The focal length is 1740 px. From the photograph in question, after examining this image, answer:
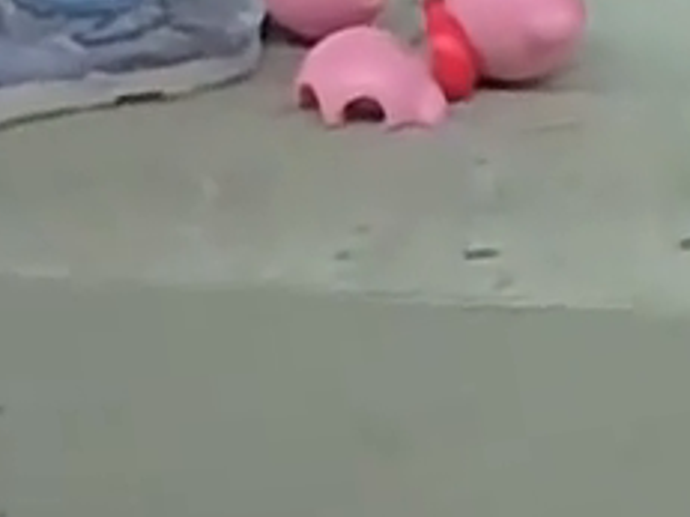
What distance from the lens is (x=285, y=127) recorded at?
351mm

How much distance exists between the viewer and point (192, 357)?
30.9 cm

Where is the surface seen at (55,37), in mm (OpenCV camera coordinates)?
(-61, -47, 375)

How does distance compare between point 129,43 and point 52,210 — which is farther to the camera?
point 129,43

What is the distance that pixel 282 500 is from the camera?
1.053 ft

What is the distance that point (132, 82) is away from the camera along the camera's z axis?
0.360 meters

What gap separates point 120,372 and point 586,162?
0.099 m

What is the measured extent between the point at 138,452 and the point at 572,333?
8.3cm

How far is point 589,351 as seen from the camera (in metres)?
0.297

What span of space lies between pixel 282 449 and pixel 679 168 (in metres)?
0.094

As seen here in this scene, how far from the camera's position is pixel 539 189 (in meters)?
0.327

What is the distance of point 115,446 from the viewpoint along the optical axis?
320 mm

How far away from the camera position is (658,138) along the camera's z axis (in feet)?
1.134

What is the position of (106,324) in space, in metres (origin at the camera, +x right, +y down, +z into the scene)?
(-0.042, 0.012, 0.309)

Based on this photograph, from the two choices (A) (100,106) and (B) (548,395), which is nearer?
(B) (548,395)

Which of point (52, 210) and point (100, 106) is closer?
point (52, 210)

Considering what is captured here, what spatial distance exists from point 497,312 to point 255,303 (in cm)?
4.2

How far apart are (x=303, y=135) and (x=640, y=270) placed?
81mm

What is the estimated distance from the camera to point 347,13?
0.379 m

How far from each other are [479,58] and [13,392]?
0.117 meters

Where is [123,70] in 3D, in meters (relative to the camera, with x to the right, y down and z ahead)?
(-0.045, -0.039, 0.360)
